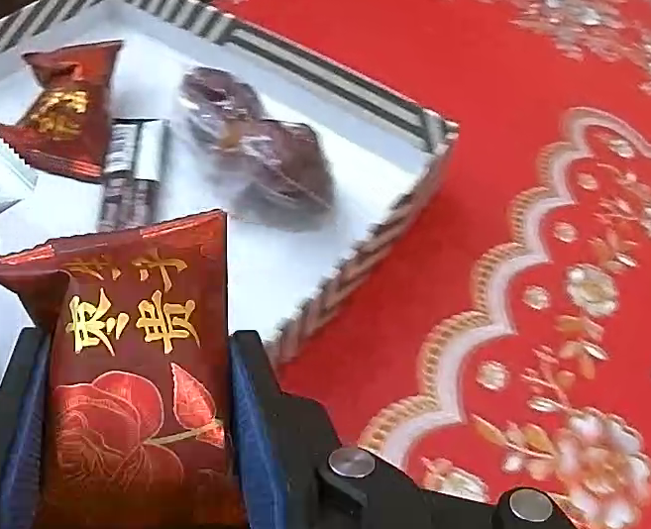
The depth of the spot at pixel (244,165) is 22.7cm.
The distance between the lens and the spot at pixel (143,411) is 9.8cm.
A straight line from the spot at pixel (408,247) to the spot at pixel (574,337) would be 8.3cm long.
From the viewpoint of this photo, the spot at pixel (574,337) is 24.2cm away.
